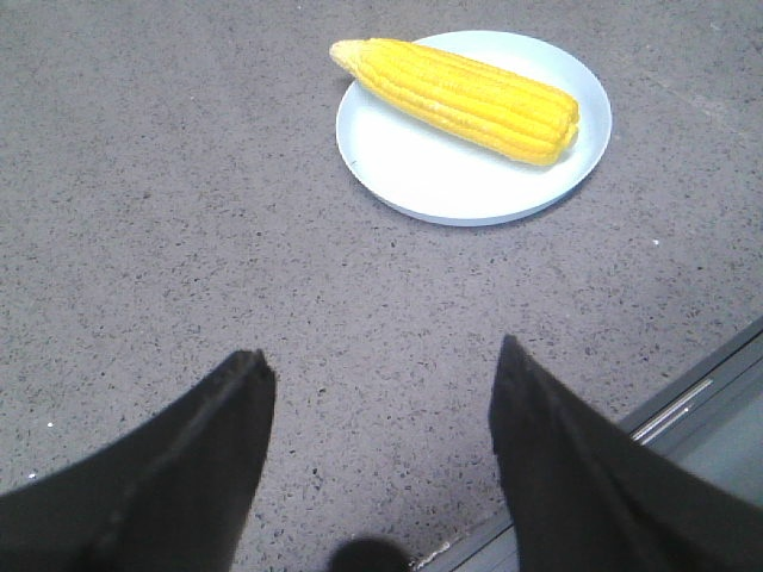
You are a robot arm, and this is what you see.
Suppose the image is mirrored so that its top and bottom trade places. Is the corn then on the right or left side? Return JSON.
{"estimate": "right"}
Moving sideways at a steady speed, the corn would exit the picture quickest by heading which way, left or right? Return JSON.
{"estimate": "right"}
